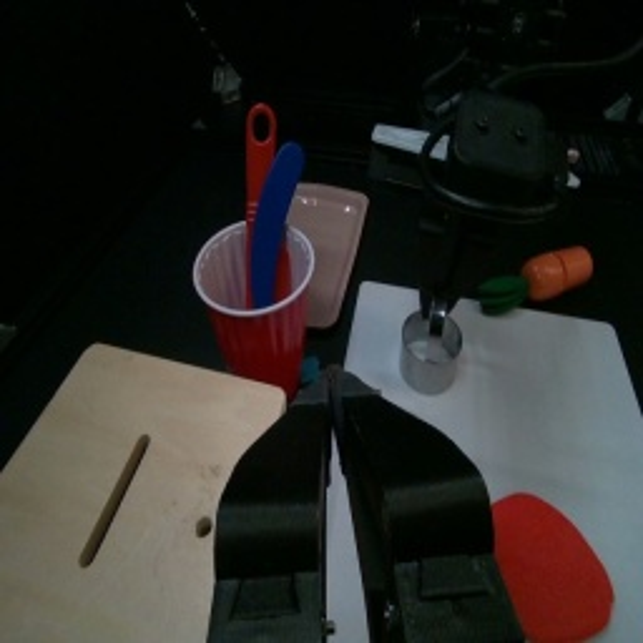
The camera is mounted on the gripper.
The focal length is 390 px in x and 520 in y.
(1) What is the direct line distance between point (583, 290) and the white board at (541, 403)? In m, please. Return JSON.
Solution: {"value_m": 0.149}
(2) Say which is nearer to the lens: the white board at (541, 403) or point (56, 360). Return JSON.
Solution: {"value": "white board at (541, 403)"}
(3) Depth order question: does point (408, 325) come after point (583, 290) going away from the camera? Return JSON.
Solution: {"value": false}
(4) How far is point (604, 375) from me, looking through this camera? In m, please. Return JSON.
Solution: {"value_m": 0.363}
(5) Say the depth of point (588, 410). In m, please. Return JSON.
Solution: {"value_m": 0.342}
(6) Report the point-to-point distance between point (408, 325) and point (184, 408). In m, please. Return JSON.
Solution: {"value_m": 0.209}
(7) Distance of point (239, 418) from the lens? In m, please. Return JSON.
Solution: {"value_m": 0.238}
